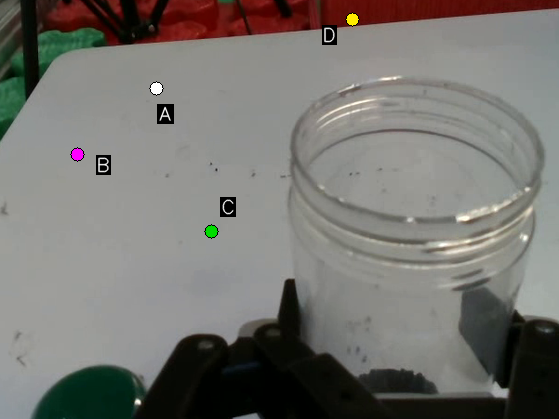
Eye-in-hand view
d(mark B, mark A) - 13 centimeters
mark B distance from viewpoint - 49 centimeters
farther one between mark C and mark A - mark A
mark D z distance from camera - 72 centimeters
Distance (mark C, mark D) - 44 centimeters
